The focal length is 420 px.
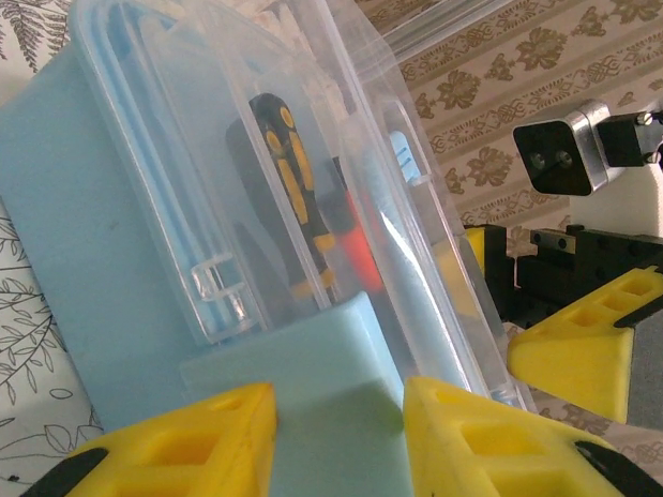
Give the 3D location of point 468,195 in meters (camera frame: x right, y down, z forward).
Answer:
(0.231, -0.089, 0.702)

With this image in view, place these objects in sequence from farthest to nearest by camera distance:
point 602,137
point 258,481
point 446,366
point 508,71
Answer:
point 508,71 → point 602,137 → point 446,366 → point 258,481

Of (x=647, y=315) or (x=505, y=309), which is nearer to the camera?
(x=647, y=315)

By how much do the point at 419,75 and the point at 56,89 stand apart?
692 millimetres

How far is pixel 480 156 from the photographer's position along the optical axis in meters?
0.691

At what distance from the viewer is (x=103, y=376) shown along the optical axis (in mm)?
142

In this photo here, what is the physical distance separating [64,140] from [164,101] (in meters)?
0.037

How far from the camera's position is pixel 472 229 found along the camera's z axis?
262 millimetres

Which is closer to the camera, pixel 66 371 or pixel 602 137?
pixel 66 371

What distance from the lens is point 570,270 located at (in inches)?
8.88

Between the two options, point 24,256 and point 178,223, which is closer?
point 178,223

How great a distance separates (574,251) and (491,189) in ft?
1.623

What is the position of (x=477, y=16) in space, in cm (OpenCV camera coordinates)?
(23.7, -37.7, 67.1)

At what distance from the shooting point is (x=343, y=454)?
9.8 centimetres

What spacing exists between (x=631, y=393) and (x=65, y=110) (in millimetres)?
204

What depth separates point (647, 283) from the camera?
0.152 meters

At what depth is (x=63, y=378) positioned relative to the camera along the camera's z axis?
0.142 m

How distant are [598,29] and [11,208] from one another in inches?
29.98

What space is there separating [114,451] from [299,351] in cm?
4.3

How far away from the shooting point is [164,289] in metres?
0.123

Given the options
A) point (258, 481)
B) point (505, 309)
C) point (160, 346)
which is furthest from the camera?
point (505, 309)

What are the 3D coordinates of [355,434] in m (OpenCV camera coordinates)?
(0.005, 0.043, 0.096)

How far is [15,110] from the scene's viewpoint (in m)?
0.135
